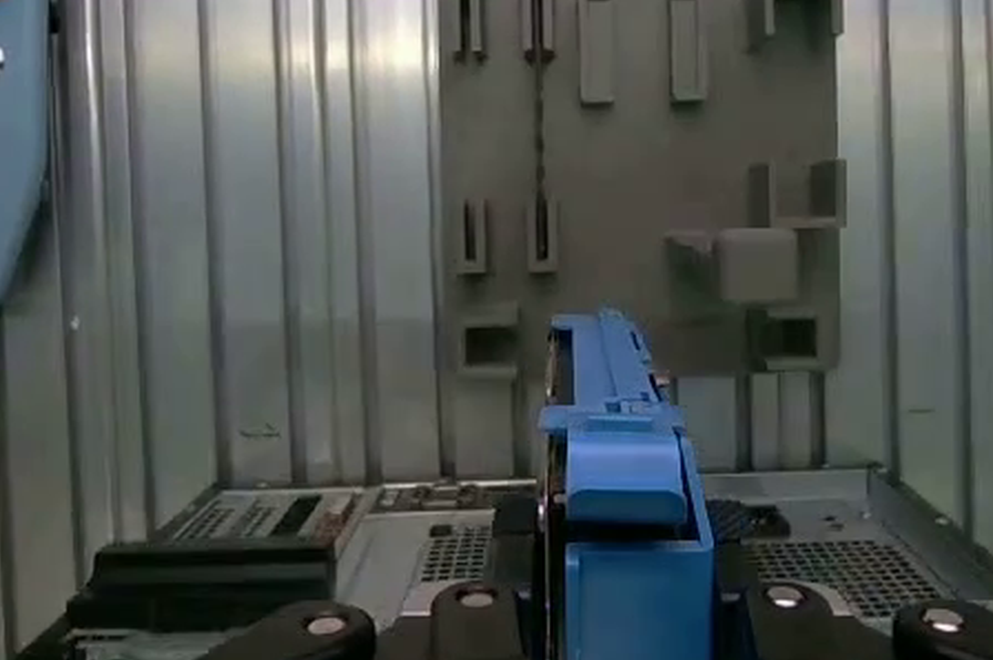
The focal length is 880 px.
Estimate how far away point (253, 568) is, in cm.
32.7
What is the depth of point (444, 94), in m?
0.461
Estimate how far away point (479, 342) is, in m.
0.438
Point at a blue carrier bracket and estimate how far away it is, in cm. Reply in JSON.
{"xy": [639, 552], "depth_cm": 12.7}
